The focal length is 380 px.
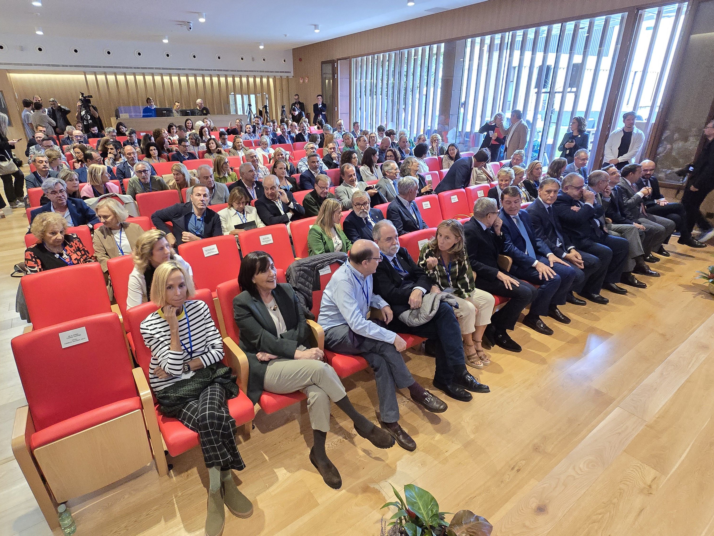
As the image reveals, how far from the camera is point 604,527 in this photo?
128 cm

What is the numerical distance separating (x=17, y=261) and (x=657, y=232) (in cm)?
795

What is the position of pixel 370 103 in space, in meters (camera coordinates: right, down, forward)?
(0.38, -5.42, 12.58)

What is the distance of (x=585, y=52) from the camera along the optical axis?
23.8 ft

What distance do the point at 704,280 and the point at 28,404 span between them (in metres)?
6.06

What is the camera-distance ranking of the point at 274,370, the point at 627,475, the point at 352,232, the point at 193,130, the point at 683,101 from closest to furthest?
the point at 627,475
the point at 274,370
the point at 352,232
the point at 683,101
the point at 193,130

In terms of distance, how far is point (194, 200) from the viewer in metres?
3.53

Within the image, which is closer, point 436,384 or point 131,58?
point 436,384

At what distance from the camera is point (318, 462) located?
6.87ft

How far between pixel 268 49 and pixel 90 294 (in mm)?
16293

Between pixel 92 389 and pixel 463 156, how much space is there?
6873mm

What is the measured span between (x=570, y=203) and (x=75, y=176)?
5103mm

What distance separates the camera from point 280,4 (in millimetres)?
7935

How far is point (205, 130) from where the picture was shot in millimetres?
8355

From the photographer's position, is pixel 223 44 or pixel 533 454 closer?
pixel 533 454

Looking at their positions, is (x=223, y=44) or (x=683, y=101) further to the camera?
(x=223, y=44)

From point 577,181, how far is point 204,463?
406cm

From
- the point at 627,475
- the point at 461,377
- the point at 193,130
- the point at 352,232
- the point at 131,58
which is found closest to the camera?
the point at 627,475

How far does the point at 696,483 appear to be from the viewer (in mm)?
1458

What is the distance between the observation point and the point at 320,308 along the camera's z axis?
252 centimetres

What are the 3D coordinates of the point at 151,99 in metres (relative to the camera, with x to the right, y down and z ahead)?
(-7.38, -6.00, 13.02)

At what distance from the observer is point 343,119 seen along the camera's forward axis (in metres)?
13.9

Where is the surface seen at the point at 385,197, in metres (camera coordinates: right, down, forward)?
(0.33, -0.87, 4.75)
